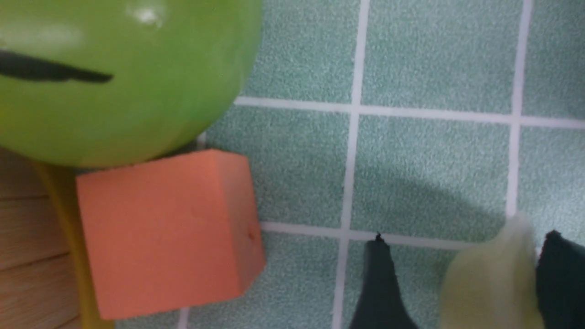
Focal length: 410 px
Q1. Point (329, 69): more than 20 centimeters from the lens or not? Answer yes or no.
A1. No

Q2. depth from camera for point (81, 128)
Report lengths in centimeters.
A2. Approximately 8.3 centimeters.

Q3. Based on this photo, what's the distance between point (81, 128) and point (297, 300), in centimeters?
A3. 8.7 centimeters or so.

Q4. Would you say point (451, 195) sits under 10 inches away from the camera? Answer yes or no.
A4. Yes

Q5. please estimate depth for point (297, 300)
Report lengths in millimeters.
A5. About 139 millimeters.

